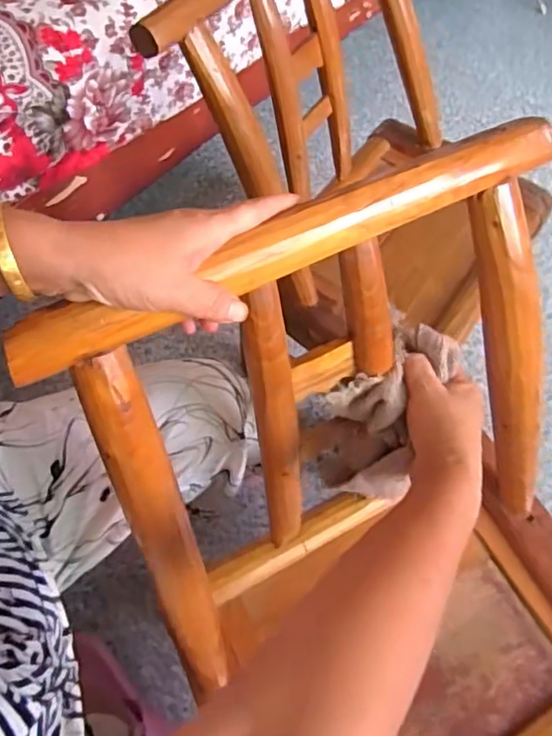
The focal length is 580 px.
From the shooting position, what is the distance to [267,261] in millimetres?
345

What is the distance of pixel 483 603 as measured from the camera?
1.991 ft

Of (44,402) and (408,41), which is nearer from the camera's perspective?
(44,402)

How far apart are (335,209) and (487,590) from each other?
415 millimetres

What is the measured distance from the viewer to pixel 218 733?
0.938 feet

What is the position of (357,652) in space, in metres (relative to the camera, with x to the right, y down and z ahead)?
(0.032, 0.124, 0.311)

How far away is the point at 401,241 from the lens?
0.754m

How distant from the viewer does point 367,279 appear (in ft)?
1.301

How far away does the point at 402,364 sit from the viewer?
46.5 cm

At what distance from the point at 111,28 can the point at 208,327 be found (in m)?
0.506

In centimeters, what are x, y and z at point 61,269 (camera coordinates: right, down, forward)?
(-11.5, -5.5, 28.4)

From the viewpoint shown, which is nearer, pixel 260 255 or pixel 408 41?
pixel 260 255

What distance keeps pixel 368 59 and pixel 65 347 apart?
1.233 m

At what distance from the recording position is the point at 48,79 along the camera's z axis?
0.598 meters

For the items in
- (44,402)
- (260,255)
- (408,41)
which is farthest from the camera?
(408,41)

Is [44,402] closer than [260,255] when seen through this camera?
No

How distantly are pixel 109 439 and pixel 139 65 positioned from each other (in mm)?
579

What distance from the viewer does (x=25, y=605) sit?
43.2 cm

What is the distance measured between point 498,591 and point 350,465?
0.713ft

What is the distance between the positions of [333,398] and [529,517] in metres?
0.265

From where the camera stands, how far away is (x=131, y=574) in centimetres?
84.8

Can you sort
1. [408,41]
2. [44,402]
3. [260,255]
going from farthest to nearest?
[408,41] > [44,402] > [260,255]

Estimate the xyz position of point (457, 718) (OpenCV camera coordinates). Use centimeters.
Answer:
(13.8, 27.1, 57.2)
